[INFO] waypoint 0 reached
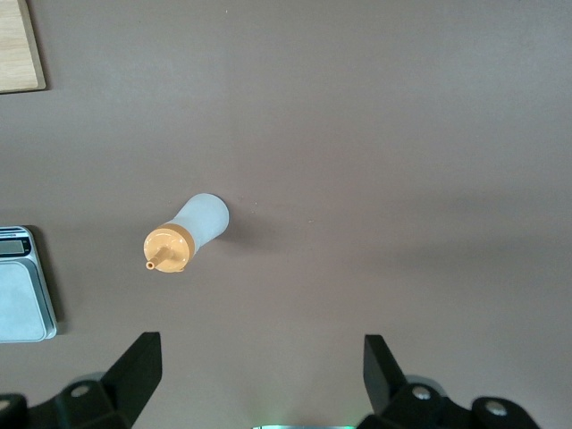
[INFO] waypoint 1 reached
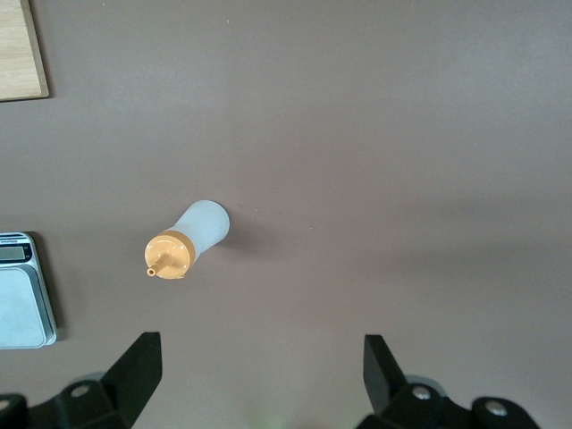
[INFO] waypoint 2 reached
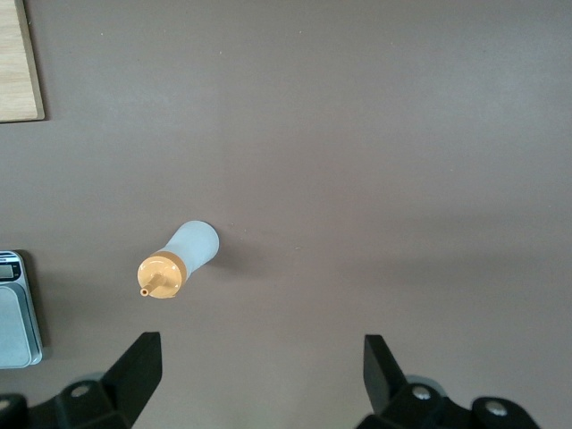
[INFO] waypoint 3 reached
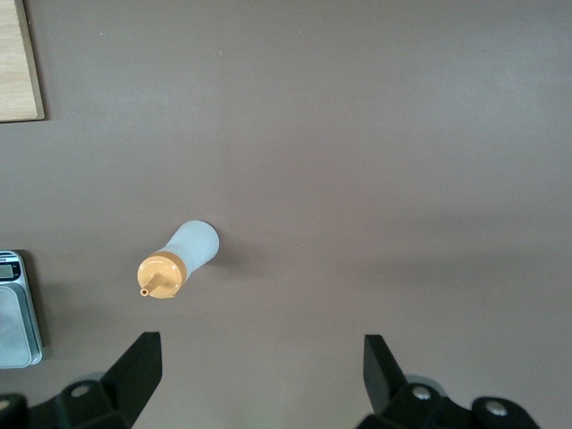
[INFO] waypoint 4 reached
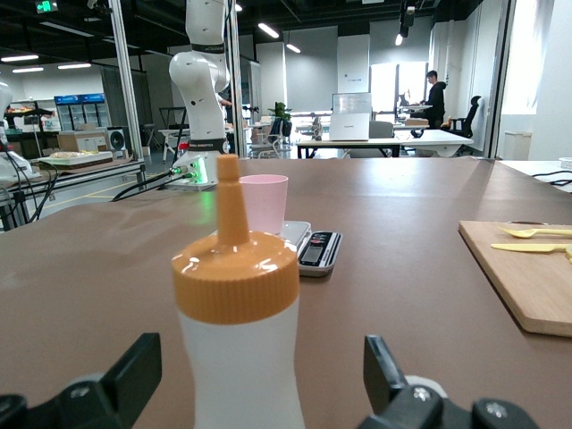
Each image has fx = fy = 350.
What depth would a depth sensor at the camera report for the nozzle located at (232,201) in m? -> It's 0.144 meters away.
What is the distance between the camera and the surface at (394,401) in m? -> Somewhere near 0.102 meters.
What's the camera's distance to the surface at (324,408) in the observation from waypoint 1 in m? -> It's roughly 0.612 meters from the lens.
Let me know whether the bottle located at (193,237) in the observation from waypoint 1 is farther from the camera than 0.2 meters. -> yep
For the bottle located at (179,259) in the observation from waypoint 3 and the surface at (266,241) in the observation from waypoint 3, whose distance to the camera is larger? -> That's the surface at (266,241) in the observation from waypoint 3.
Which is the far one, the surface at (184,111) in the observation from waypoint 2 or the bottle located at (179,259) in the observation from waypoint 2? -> Farther: the surface at (184,111) in the observation from waypoint 2
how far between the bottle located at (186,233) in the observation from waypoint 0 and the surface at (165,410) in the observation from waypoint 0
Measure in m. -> Roughly 0.443 meters.
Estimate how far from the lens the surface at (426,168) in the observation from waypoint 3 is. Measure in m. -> It's 0.523 meters away.
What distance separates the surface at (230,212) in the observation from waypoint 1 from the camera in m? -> Estimated at 0.536 meters.
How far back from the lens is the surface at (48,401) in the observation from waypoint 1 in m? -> Maybe 0.104 meters.
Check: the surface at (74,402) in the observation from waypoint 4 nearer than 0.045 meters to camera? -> nope
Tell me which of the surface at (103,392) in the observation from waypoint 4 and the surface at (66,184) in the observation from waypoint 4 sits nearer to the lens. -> Pretty sure it's the surface at (103,392) in the observation from waypoint 4.
